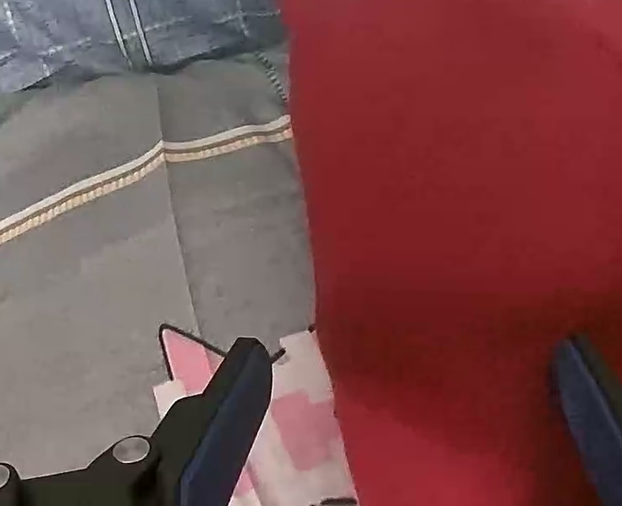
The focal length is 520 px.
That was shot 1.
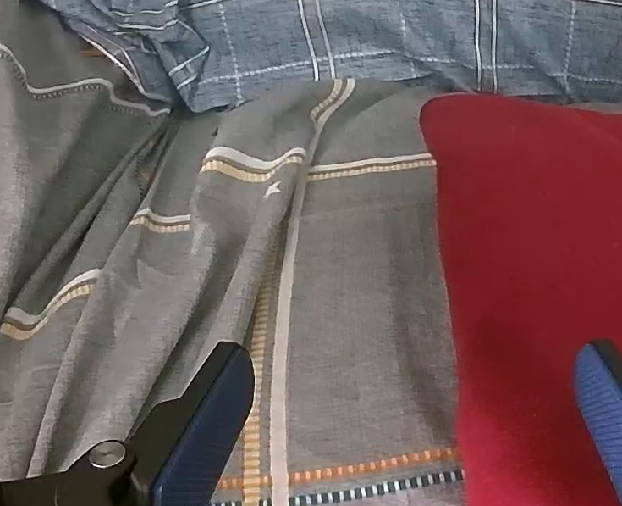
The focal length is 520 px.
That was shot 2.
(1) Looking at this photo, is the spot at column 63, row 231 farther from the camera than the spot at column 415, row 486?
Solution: Yes.
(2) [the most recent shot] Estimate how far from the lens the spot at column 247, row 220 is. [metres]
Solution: Approximately 0.304 metres.
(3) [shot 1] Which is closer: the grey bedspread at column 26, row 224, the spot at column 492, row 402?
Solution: The spot at column 492, row 402 sits closer.
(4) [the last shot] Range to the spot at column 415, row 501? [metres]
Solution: Its depth is about 0.192 metres.
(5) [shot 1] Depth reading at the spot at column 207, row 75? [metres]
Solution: Its depth is about 0.308 metres.
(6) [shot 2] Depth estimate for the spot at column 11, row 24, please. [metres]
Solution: About 0.417 metres.
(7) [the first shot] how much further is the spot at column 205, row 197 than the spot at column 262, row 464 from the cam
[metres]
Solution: It's 0.083 metres farther away.
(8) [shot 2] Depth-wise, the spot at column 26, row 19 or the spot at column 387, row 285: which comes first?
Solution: The spot at column 387, row 285.
